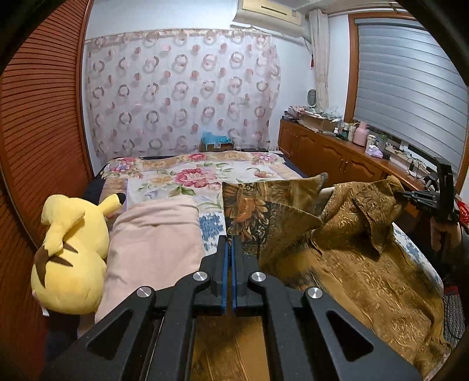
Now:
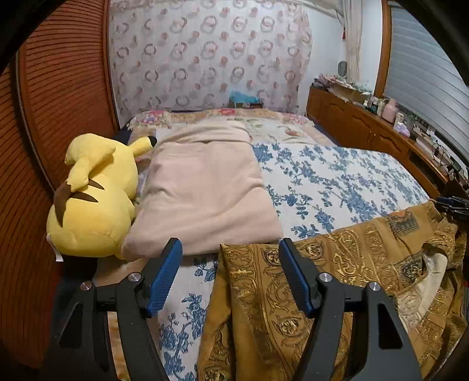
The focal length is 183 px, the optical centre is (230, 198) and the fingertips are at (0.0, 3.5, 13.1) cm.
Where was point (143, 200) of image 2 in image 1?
[106, 283]
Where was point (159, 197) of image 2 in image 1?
[116, 285]
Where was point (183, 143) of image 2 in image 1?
[135, 225]
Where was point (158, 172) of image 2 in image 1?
[114, 259]
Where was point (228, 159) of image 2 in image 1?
[173, 245]
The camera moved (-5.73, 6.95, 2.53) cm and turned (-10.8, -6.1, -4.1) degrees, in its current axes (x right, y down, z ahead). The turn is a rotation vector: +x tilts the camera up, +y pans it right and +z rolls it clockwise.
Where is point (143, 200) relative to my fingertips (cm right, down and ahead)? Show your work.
Match in image 1: (106, 283)
Lens distortion: too large to triangulate
Estimated depth: about 21.8 cm
Right of the camera: about -11.2 cm
Down from the camera: about 0.3 cm
From the fingertips = (right, down, depth) - fingertips = (-11.2, 0.3, 21.8) - (0.0, 3.5, 13.1) = (-11.2, -3.2, 8.7) cm
Between the fingers? no
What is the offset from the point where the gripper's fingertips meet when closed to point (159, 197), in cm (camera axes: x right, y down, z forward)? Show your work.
Match in image 1: (116, 285)
Lens distortion: too large to triangulate
Estimated depth: about 20.6 cm
Right of the camera: about -8.5 cm
Down from the camera: about -0.1 cm
From the fingertips = (right, down, depth) - fingertips = (-8.5, -0.1, 20.6) - (0.0, 3.5, 13.1) = (-8.5, -3.6, 7.5) cm
Between the fingers? no
